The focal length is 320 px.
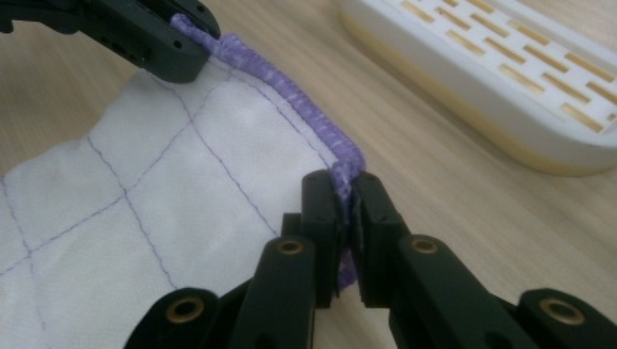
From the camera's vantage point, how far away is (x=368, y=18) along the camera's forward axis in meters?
0.163

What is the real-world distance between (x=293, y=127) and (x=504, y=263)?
0.099 m

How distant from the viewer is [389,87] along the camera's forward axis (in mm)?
166

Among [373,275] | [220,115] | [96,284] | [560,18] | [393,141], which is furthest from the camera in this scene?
[560,18]

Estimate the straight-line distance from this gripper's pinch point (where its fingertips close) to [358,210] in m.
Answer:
0.028

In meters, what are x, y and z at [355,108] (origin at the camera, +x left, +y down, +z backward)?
(-0.025, -0.034, -0.163)

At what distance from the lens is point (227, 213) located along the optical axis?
0.114 metres

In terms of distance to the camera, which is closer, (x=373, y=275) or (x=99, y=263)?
(x=373, y=275)

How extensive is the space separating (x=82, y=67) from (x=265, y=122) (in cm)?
15.3

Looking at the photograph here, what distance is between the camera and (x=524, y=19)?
15.8 cm

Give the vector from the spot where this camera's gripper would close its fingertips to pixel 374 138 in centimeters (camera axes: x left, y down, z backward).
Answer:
(-2.4, -2.4, -4.2)

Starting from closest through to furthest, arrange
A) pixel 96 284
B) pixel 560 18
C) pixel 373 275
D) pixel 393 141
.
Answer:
pixel 373 275 < pixel 96 284 < pixel 393 141 < pixel 560 18

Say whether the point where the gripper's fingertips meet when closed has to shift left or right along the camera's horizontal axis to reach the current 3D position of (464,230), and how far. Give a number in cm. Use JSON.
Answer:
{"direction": "right", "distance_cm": 5.7}

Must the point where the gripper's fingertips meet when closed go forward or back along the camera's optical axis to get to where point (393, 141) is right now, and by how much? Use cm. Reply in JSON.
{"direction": "forward", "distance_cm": 4.0}

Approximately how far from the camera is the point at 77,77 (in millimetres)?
192

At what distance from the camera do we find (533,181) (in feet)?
0.450

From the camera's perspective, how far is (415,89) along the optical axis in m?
0.164

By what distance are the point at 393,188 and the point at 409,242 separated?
0.248 feet

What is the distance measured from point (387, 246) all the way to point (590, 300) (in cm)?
10.1

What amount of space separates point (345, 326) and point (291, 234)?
0.064 m

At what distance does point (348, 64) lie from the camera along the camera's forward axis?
0.576 feet

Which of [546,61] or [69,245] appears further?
[546,61]

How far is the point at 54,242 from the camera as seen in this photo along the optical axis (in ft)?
0.394

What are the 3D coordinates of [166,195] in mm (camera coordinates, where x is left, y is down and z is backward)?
(56, 8, -125)

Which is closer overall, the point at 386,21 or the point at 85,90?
the point at 386,21

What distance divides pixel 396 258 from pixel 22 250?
139mm

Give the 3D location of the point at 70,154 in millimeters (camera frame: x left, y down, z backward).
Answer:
(113, -9, -150)
